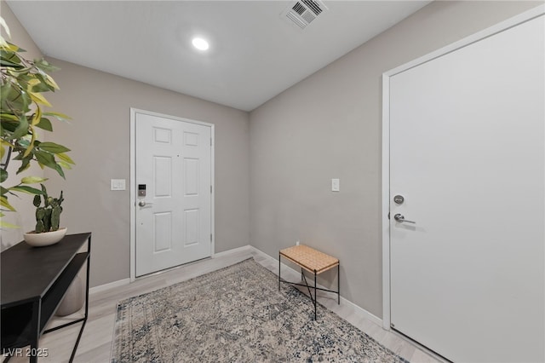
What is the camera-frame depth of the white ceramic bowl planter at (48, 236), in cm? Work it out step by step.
Edges: (24, 240), (65, 234)
Actual span parallel to the image plane ≈ 27.9 cm
Span in the image = √((65 − 24)² + (240 − 234)²) = 41 px
Focal length ≈ 190 px
Distance = focal length × actual span / span in the image = 190 × 27.9 / 41 = 129.3 cm
